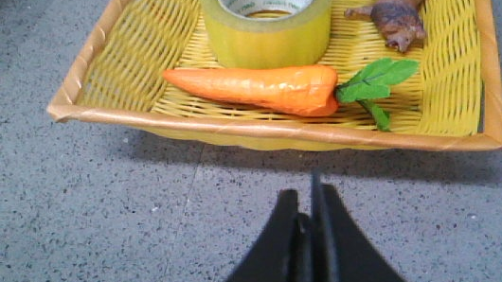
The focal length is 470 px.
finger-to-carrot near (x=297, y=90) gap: 22.1cm
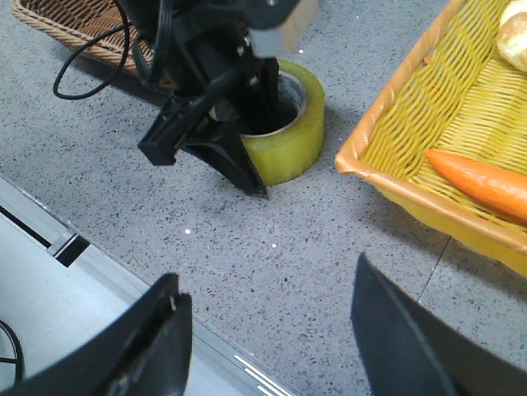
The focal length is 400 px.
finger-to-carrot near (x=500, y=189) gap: 22.9cm
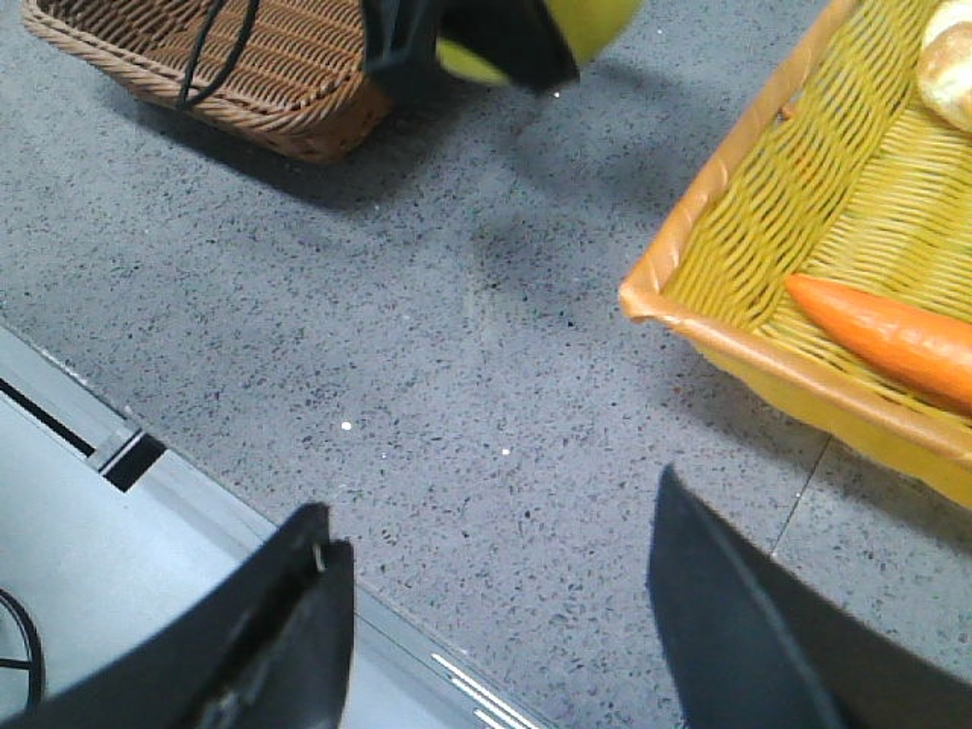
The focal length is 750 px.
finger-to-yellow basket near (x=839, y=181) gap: 31.2cm
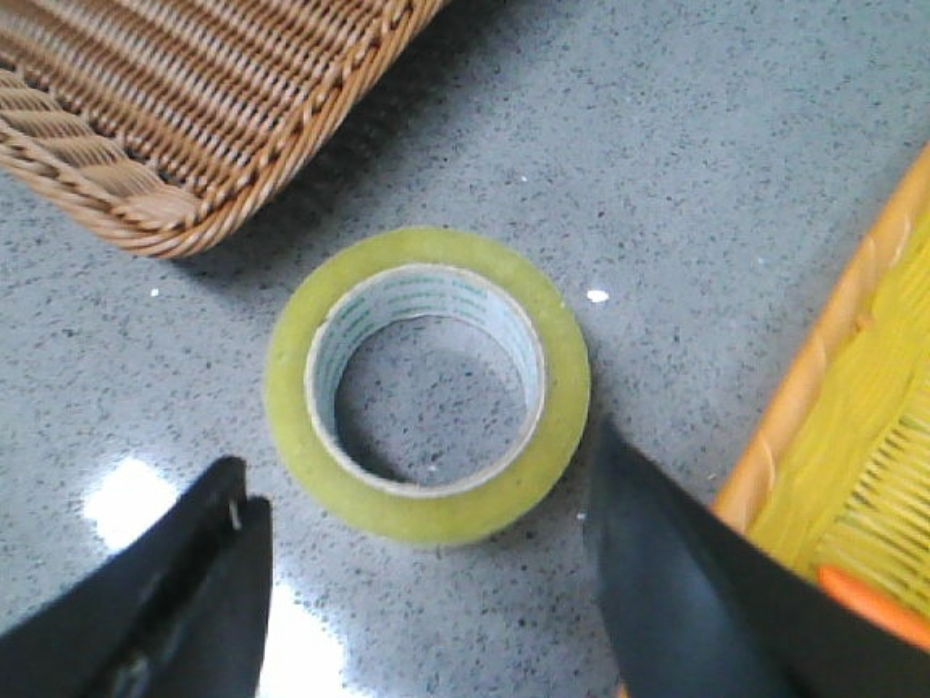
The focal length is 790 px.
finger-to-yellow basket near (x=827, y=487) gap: 20.0cm
